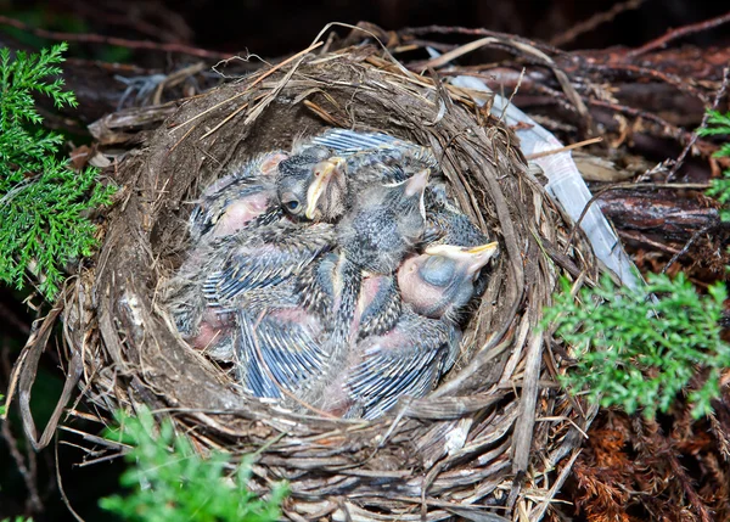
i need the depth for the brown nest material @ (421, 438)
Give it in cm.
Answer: It's 26.4 cm away.
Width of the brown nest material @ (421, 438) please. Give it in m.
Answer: I'd put it at 0.138 m.
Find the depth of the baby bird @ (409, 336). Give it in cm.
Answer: I'd estimate 28.8 cm.
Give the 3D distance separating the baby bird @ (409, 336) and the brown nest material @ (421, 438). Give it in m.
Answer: approx 0.034 m
